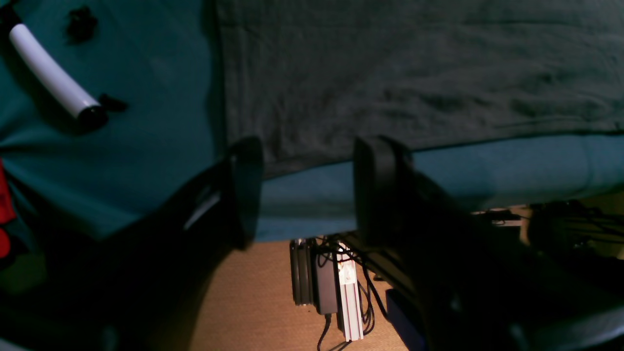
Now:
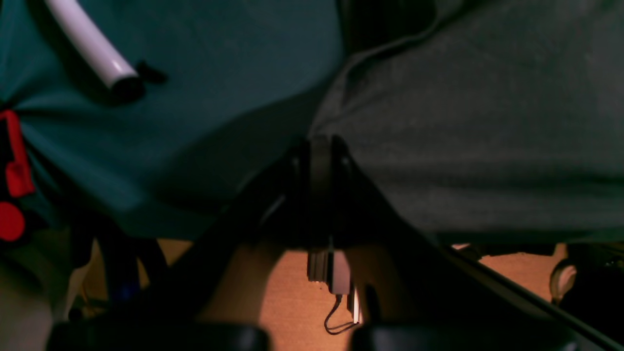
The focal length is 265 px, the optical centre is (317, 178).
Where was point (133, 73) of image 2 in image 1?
[97, 104]
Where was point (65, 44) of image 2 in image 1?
[36, 88]
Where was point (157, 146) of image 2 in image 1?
[122, 163]
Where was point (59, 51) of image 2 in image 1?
[31, 94]
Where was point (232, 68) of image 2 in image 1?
[182, 93]
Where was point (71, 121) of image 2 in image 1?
[43, 151]
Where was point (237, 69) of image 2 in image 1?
[186, 93]
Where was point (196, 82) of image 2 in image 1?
[152, 107]
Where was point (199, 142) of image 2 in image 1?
[158, 155]
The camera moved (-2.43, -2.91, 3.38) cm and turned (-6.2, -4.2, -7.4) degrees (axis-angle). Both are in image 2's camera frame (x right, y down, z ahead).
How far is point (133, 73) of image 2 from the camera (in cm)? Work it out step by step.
In image 1: (97, 104)
Lens distortion: small
Corrected for the turn = (97, 104) rotated by (6.2, 4.2, 7.4) degrees = (133, 51)
Shift in y = 51 - 73 = -22 px
Pixels from centre = 51 - 178 = -127 px
Depth = (focal length * move down - pixels from centre * move ahead) / shift = (265 * (-2.91) - (-127) * 3.38) / (-22) = (-771.15 - (-429.26)) / (-22) = -341.89 / (-22) = 15.5 cm
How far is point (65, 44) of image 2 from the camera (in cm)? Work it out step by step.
In image 1: (36, 88)
Lens distortion: too large to triangulate
Depth by eye: about 16.3 cm
